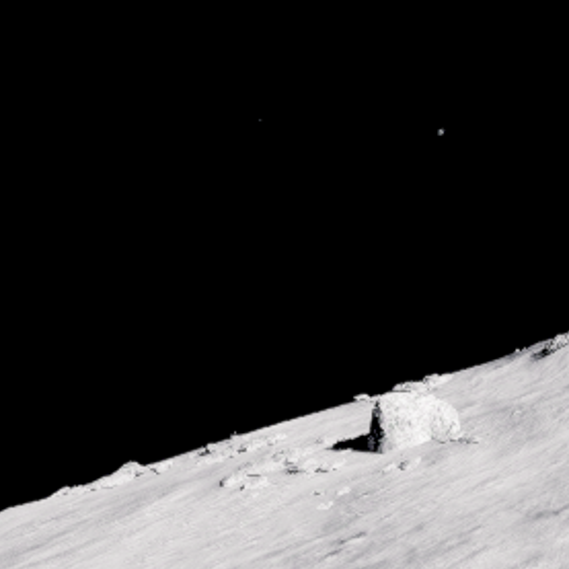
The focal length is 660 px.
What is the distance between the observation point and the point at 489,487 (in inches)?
628

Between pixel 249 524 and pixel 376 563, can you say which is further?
pixel 249 524

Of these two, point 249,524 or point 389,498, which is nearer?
point 389,498

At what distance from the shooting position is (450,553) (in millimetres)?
12394

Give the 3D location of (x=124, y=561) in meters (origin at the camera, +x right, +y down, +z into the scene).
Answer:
(-5.09, 8.90, 19.75)

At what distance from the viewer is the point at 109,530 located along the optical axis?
2392cm

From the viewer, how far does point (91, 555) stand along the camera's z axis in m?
21.4

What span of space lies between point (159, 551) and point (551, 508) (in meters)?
12.3

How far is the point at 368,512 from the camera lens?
17.2 meters

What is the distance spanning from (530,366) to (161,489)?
66.0ft

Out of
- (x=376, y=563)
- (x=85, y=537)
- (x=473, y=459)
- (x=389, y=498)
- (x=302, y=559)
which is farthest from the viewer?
(x=85, y=537)

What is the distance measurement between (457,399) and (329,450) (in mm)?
8237

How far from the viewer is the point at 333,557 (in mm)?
14546

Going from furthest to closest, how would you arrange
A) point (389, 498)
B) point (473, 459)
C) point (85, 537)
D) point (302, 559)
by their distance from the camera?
point (85, 537)
point (473, 459)
point (389, 498)
point (302, 559)

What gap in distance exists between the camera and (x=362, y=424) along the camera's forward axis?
102 ft

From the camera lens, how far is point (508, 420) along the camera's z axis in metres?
23.1

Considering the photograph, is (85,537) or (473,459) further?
(85,537)

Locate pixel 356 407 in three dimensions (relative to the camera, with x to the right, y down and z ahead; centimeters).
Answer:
(425, 757, 3775)

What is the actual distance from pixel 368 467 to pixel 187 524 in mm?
6602

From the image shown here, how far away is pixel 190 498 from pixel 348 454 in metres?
6.60

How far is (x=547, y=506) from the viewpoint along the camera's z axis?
1312cm

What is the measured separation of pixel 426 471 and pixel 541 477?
4788 millimetres

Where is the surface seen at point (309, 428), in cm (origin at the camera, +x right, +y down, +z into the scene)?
(133, 792, 3402)
